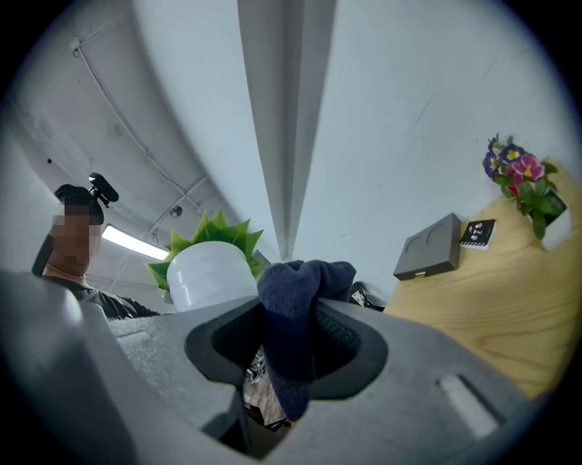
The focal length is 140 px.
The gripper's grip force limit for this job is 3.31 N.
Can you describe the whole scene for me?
A gripper holds a dark blue piece of fabric in a room with pale walls. To the right is a wooden surface with a grey box, a small black item and colourful flowers, while to the left are a white pot with green pointed leaves and a person wearing a device on their head. A bright light is on the ceiling behind the person.
distance from camera to the spot at pixel (x=291, y=106)?
~41.5 cm
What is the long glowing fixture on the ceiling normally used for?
It is normally used to light the room.
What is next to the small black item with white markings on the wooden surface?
A flat grey box is next to it.
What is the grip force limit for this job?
The grip force limit is 3.31 N.
Work out how far the cloth at (x=292, y=309) is from the camera's viewpoint.
~8.9 cm
